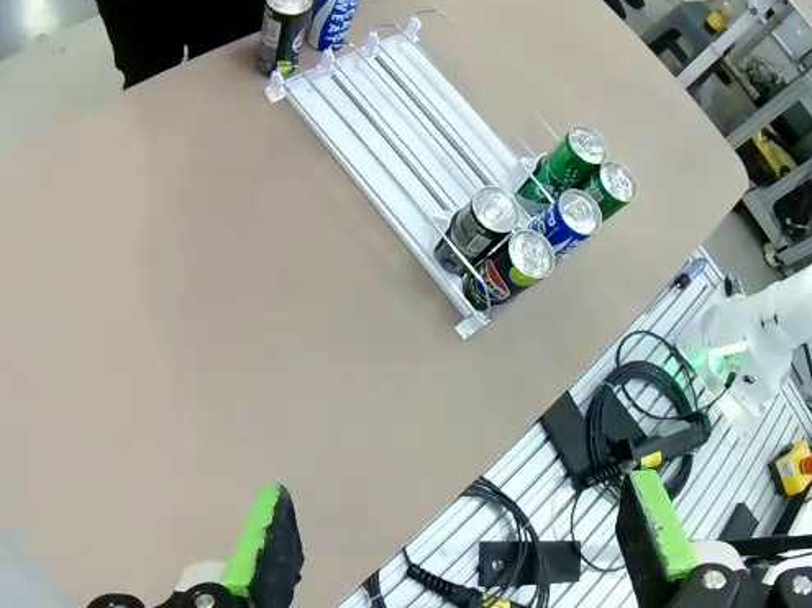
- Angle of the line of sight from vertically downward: 27 deg
